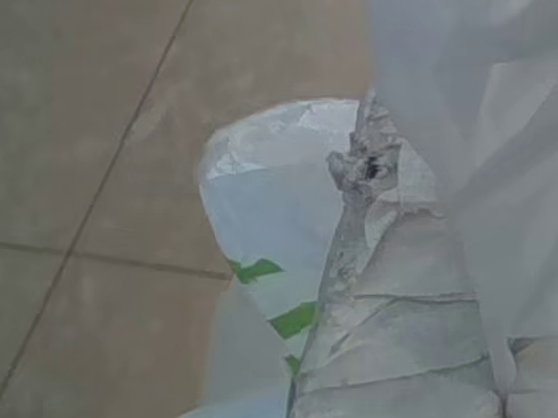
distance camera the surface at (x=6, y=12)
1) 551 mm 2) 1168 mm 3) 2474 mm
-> 2
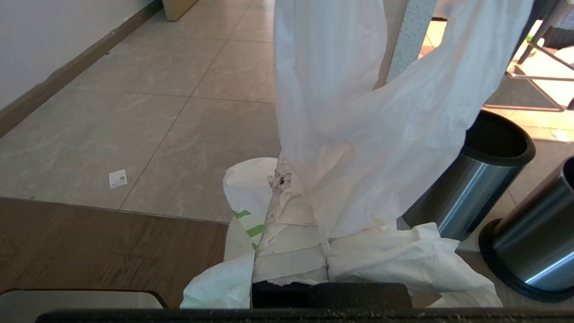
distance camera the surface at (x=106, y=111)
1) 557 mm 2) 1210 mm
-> 2
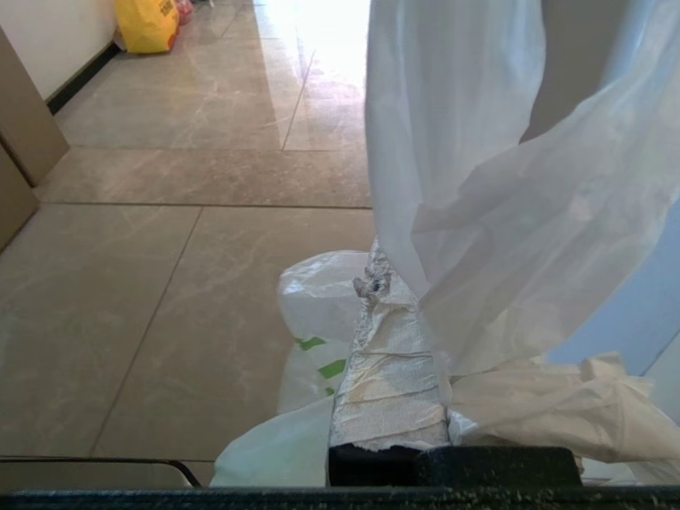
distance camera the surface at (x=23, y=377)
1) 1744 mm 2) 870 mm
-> 2
